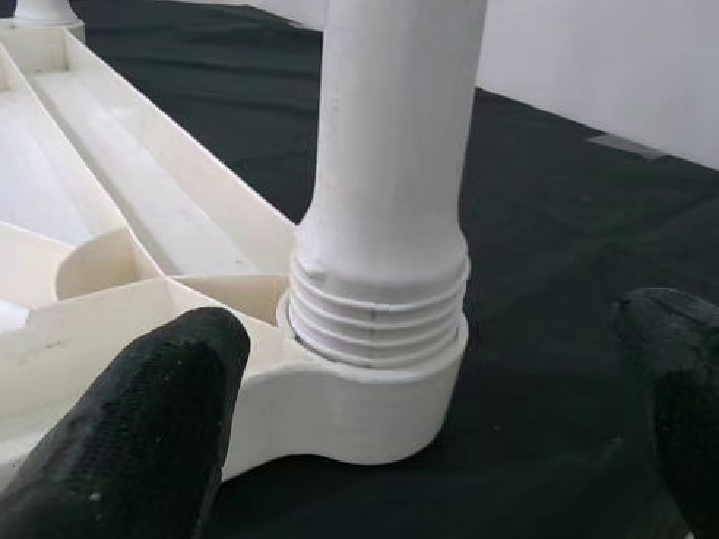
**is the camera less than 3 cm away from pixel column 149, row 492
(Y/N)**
N

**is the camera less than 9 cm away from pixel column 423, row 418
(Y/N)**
N

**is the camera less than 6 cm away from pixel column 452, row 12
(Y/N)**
N

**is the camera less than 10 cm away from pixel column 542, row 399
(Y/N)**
N

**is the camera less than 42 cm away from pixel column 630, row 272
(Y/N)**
Y

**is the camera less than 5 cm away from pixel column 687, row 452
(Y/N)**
N

